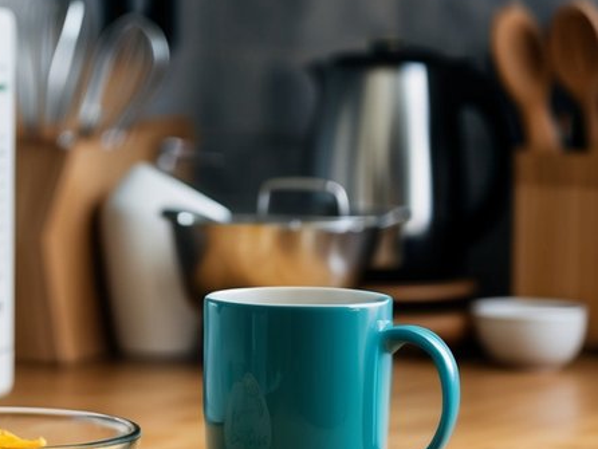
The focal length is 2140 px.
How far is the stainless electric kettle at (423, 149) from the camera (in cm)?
224.6
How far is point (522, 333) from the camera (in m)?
2.080
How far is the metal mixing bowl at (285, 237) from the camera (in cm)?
202.5
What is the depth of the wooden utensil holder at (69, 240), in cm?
211.1
